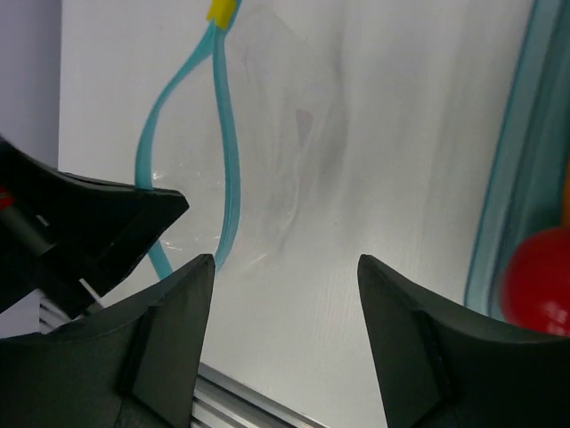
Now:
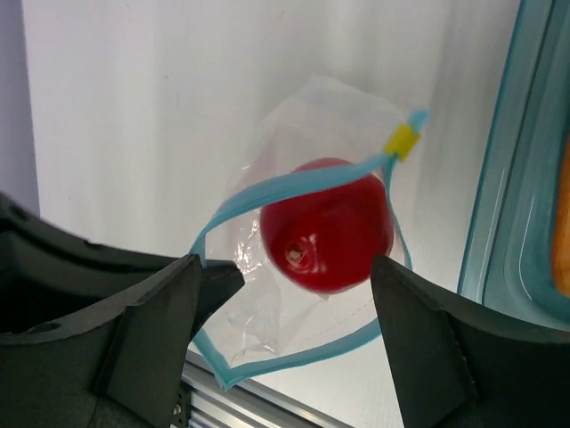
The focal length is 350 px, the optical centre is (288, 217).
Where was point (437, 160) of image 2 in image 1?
[445, 178]
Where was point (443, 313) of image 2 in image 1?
on the gripper
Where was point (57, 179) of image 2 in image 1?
hidden
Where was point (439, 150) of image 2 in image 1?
[447, 168]
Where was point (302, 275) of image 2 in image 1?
moved
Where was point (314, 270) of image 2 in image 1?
moved
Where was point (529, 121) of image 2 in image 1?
[532, 144]
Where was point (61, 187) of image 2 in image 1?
hidden
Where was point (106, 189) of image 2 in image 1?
hidden
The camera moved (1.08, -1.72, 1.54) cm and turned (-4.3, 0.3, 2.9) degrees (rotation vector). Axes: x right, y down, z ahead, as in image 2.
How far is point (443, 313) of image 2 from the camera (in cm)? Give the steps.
Same point in image 1: it moves with the camera, so can't triangulate
Estimated depth ≈ 8.4 cm
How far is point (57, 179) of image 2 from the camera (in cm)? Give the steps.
Same point in image 1: hidden, so can't triangulate
Estimated depth ≈ 55.3 cm
